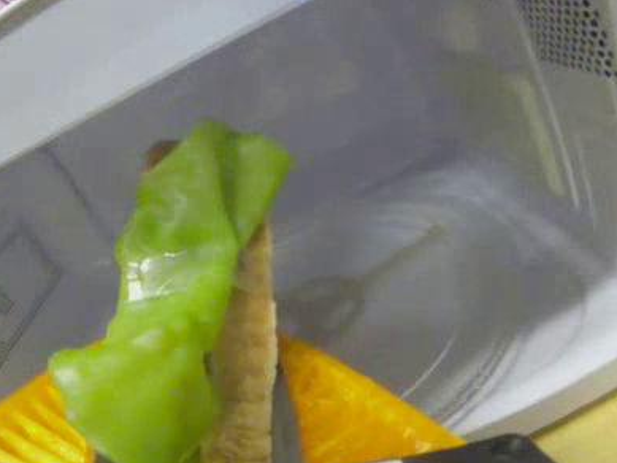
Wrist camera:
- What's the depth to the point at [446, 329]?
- 23.9 cm, roughly.
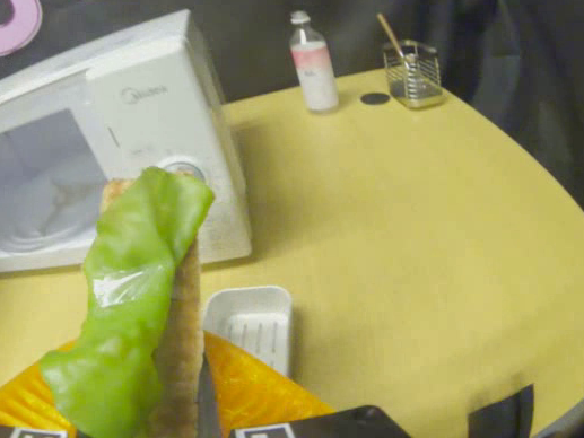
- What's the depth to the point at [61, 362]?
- 7.3 cm, roughly.
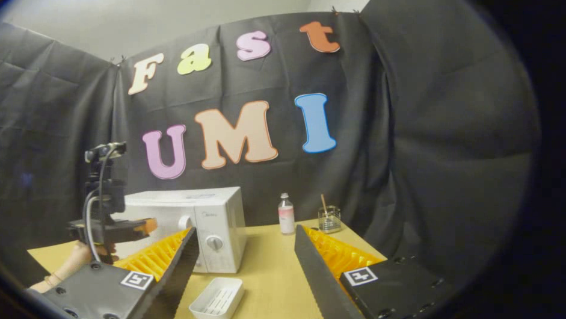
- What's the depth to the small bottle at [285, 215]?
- 75.6 cm, roughly.
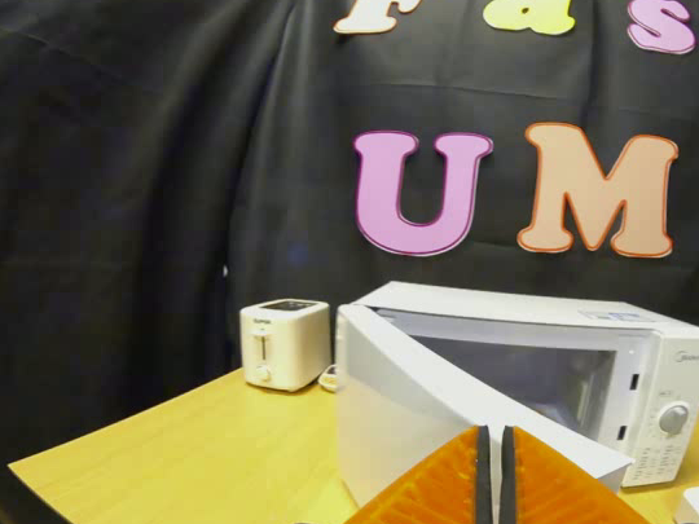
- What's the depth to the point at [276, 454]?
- 50.0 cm, roughly.
